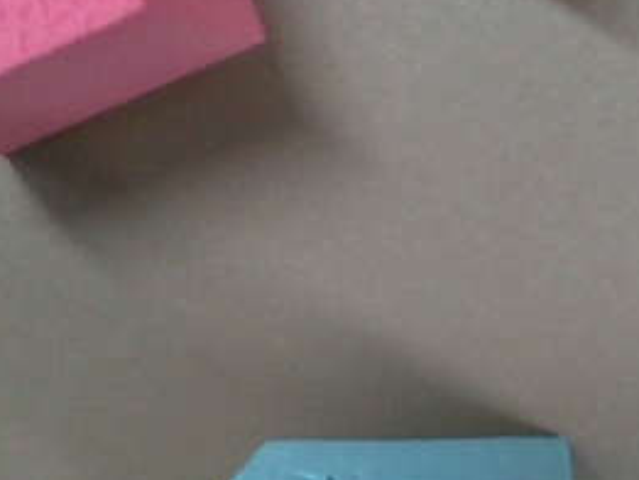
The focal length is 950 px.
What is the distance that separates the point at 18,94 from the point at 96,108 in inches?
1.41

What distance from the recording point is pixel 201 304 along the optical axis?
0.632 ft

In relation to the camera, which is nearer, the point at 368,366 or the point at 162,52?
the point at 162,52

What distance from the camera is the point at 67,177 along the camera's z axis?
7.70 inches

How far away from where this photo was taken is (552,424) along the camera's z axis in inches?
7.07

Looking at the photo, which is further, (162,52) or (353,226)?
(353,226)

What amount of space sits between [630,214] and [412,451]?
2.38 inches

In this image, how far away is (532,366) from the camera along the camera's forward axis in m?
0.179

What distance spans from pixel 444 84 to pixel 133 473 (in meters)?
0.103

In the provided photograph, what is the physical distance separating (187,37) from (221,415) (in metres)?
0.079

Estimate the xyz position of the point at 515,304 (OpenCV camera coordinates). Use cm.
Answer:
(3.7, 1.2, 17.8)

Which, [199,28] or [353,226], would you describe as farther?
[353,226]

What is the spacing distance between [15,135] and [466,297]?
88 mm

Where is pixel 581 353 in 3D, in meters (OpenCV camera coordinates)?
(0.050, 0.022, 0.177)

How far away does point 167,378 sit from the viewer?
0.645ft

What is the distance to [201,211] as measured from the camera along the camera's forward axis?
19.0cm

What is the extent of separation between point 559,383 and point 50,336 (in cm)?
10.4

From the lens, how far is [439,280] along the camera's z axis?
18.1 centimetres

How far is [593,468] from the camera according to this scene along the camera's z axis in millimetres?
179

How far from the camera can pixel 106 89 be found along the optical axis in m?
0.171

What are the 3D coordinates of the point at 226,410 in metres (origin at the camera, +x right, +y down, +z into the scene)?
(-0.019, 0.035, 0.195)
